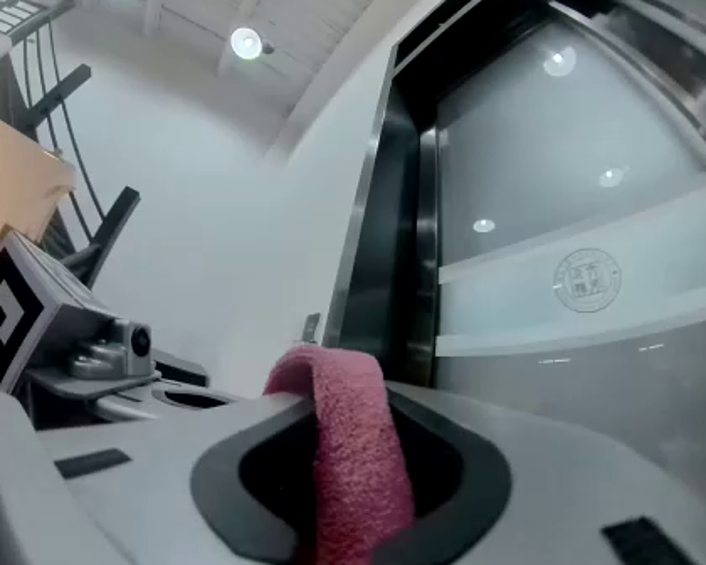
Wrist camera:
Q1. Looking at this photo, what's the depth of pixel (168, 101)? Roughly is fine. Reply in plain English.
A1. Maybe 312 cm.

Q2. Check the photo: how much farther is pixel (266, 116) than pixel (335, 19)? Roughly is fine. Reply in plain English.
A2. It's 145 cm deeper.

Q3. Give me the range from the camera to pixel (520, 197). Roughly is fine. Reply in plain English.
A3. 44 cm or so.

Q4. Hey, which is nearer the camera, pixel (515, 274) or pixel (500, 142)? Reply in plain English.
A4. Closer: pixel (515, 274)

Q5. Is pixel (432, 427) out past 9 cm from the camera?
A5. no

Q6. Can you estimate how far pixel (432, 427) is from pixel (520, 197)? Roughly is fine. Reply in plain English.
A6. Close to 53 cm.

